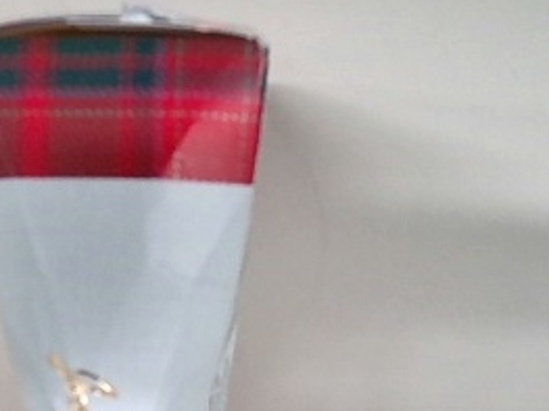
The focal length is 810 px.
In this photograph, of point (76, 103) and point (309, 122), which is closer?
point (76, 103)

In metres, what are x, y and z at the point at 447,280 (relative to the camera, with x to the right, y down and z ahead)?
(0.050, 0.022, 0.239)

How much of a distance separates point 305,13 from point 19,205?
129 millimetres

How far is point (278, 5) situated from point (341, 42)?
0.77 inches

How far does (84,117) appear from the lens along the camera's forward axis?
11.7cm

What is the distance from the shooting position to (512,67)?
23.6 cm

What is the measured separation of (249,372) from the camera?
23.5cm

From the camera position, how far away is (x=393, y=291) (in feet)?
0.780

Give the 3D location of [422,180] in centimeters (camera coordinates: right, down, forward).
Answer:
(4.1, -0.6, 23.5)

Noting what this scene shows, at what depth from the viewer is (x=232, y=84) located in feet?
0.401

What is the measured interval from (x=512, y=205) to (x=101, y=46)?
6.06 inches

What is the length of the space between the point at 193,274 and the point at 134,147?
20 millimetres

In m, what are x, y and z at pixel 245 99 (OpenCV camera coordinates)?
(-0.005, -0.015, 0.124)

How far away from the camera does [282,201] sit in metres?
0.231

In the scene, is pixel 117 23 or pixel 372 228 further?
pixel 372 228

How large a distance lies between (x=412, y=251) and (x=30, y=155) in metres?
0.143

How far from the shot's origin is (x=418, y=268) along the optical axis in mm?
238

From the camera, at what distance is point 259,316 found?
0.233 metres

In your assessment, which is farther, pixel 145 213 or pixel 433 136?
pixel 433 136

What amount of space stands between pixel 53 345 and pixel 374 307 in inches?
5.42

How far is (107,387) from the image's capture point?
114 millimetres
